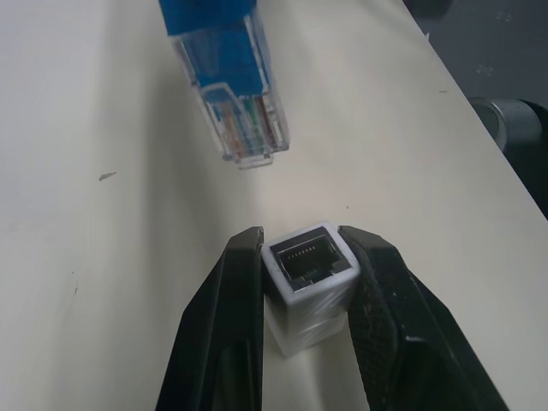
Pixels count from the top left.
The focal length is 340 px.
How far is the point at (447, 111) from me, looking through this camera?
~15 cm
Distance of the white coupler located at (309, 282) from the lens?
~7 cm
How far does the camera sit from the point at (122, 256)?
~11 cm
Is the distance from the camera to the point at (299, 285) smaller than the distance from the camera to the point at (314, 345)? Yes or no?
yes
